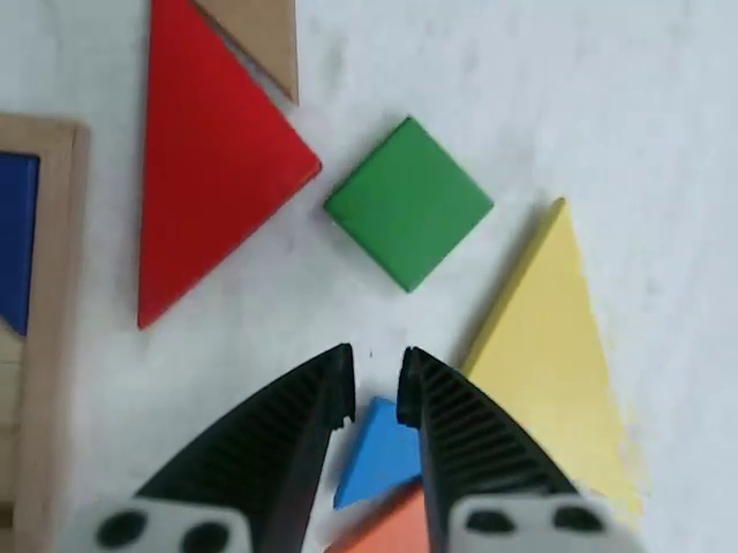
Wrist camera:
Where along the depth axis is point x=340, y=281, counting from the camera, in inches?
6.1 in

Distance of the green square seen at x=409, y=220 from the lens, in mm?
153 mm

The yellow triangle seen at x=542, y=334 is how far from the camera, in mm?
159 mm

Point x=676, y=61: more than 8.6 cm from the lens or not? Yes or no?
yes

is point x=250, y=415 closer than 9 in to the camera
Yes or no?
yes

